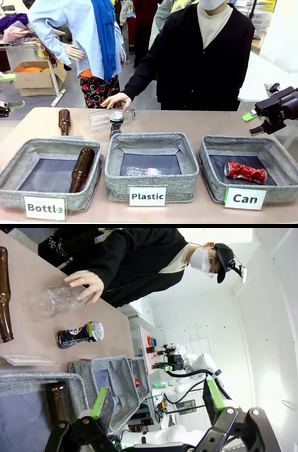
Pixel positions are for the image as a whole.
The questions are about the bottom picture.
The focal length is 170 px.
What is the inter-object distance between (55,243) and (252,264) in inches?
115.59

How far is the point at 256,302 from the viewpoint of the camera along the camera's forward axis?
2.59m

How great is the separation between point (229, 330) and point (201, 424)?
2.02m

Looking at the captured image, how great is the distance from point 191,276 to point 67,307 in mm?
2782

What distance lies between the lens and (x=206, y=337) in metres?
3.42

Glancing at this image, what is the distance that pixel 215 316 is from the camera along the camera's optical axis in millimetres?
3406

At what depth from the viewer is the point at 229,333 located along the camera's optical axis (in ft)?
10.97

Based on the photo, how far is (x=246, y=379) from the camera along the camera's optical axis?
321.3 cm

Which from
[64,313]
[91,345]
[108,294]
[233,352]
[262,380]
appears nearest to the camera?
[64,313]

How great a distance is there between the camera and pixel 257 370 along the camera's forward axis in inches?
116.25

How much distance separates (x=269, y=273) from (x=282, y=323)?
2.575 feet

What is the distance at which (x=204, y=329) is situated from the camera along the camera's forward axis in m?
3.43

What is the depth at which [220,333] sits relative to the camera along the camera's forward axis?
3373 millimetres

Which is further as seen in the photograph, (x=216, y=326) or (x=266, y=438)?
(x=216, y=326)

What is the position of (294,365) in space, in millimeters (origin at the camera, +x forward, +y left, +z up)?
(1806, -2135, -343)

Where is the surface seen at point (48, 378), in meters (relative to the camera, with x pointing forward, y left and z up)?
(0.346, 0.239, -0.086)

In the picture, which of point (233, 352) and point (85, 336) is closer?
point (85, 336)
